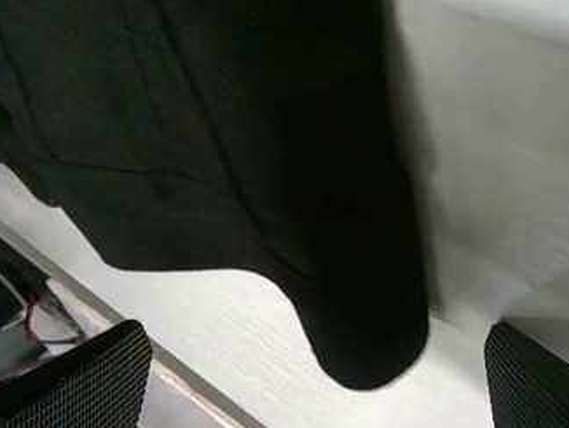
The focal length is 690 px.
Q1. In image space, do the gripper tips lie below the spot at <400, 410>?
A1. no

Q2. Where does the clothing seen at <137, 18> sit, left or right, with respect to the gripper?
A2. left

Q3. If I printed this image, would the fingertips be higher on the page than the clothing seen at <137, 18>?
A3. no

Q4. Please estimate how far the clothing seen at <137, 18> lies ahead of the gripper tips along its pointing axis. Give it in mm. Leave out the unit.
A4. 24

